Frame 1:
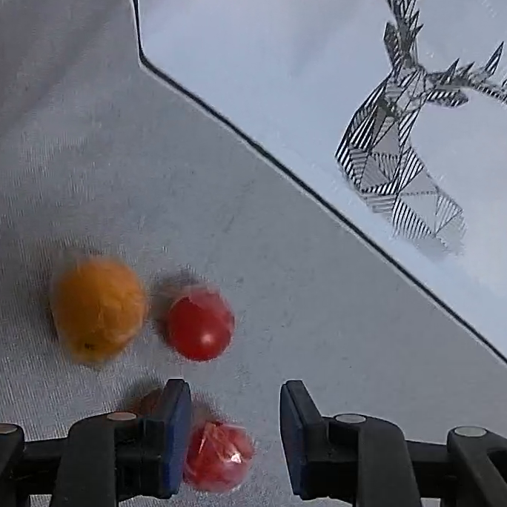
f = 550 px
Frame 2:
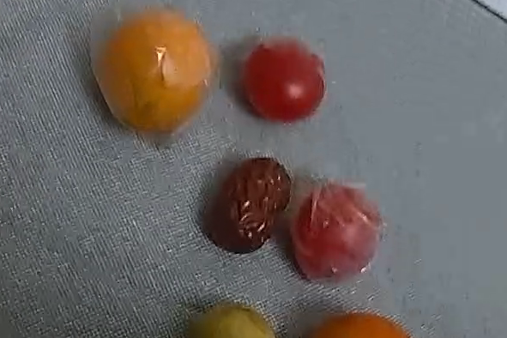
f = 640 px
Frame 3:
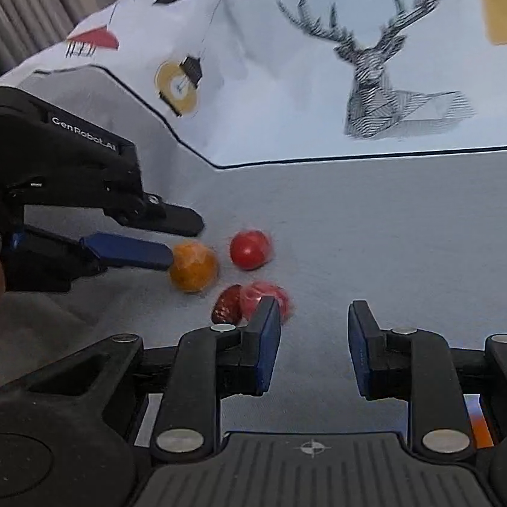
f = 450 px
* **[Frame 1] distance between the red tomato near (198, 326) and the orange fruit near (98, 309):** 4.9 centimeters
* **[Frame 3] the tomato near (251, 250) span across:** 3.3 centimeters
